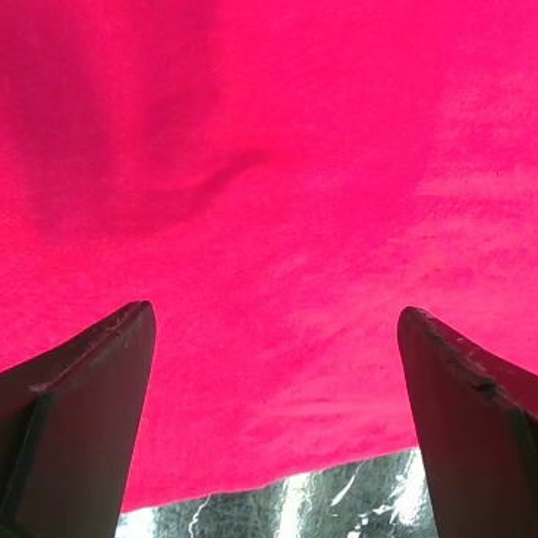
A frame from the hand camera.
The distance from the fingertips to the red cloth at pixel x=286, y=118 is 2.6 inches.
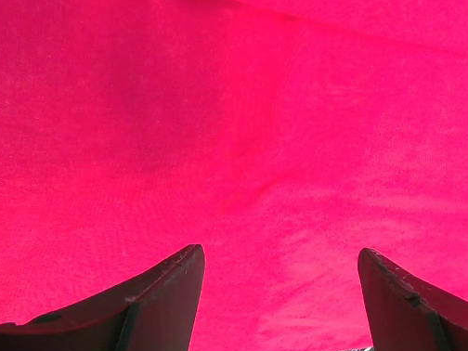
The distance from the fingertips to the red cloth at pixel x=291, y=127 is 3.2 inches.
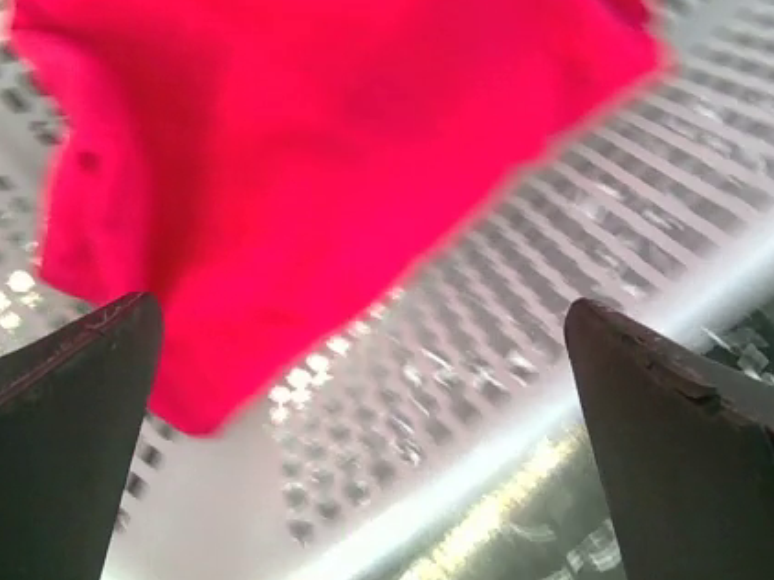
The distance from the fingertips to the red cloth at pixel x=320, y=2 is 5.2 inches.
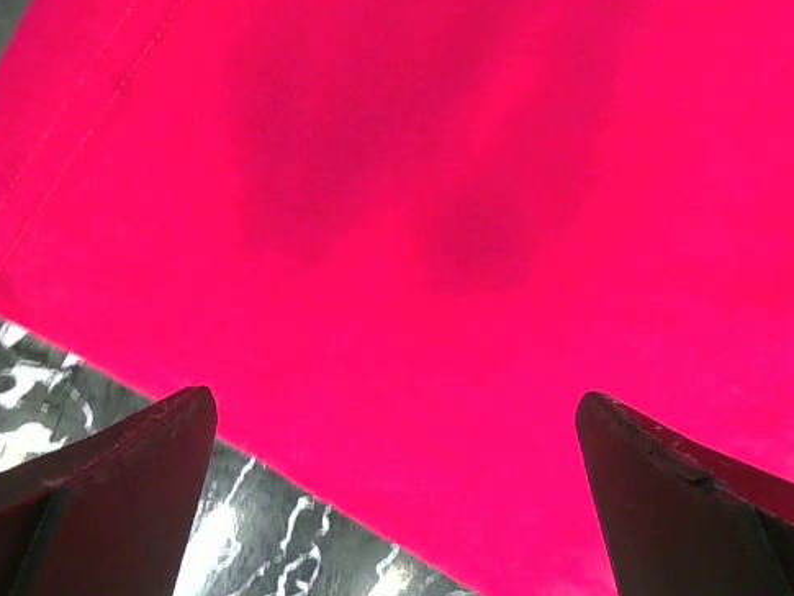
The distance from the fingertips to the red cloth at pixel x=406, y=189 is 2.1 inches.
